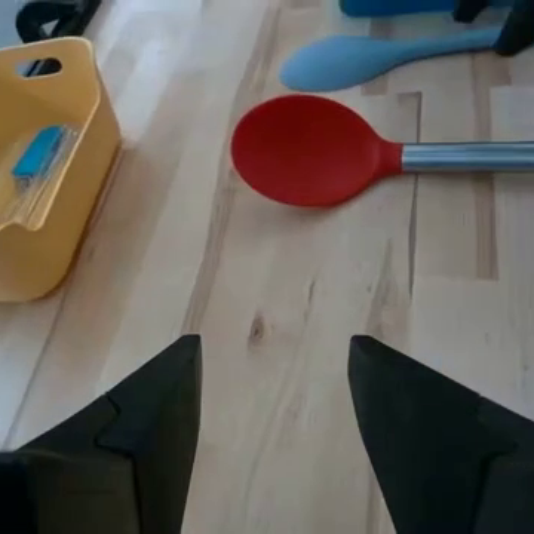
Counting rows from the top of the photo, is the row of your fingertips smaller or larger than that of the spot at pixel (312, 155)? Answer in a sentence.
The row number is larger for the fingertips.
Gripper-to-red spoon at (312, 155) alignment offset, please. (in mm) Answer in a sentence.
The lateral and vertical move bringing the gripper in line with the red spoon at (312, 155) is 40 mm to the right and 20 mm up.
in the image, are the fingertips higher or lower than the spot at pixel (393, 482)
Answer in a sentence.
In the image, the fingertips appear higher than the spot at pixel (393, 482).
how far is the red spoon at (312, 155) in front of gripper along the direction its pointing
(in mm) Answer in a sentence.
For the fingertips to be even with the red spoon at (312, 155), the arm must advance 219 mm.
